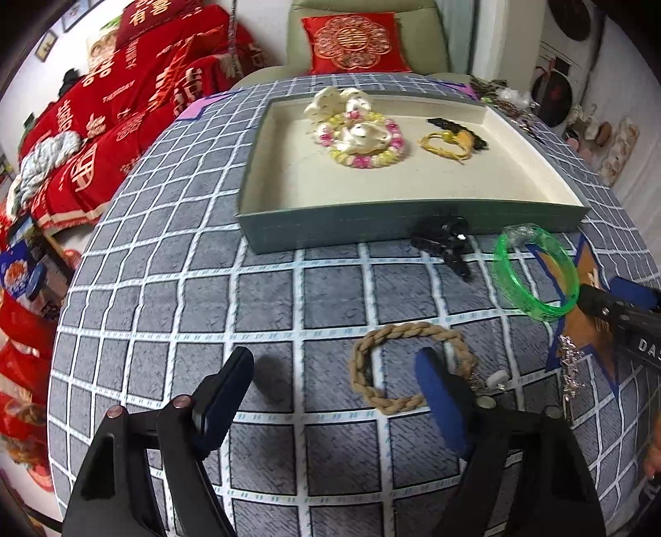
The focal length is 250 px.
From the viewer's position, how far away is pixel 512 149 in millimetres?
223

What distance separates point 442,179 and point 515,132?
0.530 feet

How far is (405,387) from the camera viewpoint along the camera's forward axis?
0.114 meters

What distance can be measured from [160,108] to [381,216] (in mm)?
1160

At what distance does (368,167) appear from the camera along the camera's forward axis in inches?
7.67

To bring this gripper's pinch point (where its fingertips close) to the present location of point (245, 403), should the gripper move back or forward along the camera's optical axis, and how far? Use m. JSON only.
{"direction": "back", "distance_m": 0.018}

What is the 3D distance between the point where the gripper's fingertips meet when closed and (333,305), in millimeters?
24

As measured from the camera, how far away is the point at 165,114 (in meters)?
0.682

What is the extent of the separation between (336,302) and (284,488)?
102 millimetres

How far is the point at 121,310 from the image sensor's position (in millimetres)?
141

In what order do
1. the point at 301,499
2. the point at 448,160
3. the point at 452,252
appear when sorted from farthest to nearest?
the point at 448,160 → the point at 452,252 → the point at 301,499

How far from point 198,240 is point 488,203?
7.84 inches

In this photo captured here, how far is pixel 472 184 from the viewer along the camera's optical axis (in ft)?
0.609

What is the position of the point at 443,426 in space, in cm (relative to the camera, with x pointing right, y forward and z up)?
(3.8, 7.1, -4.9)

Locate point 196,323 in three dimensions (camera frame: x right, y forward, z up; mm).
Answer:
(-82, 135, -24)

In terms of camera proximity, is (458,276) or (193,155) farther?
(193,155)

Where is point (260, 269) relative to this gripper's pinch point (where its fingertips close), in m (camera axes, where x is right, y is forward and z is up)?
(-0.044, 0.021, 0.043)

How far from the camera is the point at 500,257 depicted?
138 mm

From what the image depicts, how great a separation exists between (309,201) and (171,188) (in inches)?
6.20

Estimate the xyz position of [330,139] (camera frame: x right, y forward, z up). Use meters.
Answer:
(-0.003, 0.193, 0.122)

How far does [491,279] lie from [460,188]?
8.7 cm

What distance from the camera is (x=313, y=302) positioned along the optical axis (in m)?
0.139

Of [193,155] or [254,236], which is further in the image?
[193,155]

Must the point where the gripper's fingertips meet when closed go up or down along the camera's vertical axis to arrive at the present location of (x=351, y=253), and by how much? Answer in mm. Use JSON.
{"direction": "up", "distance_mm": 53}

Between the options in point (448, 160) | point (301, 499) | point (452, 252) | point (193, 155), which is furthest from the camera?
point (193, 155)

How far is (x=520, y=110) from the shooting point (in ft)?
1.001

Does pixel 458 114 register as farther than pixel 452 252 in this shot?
Yes
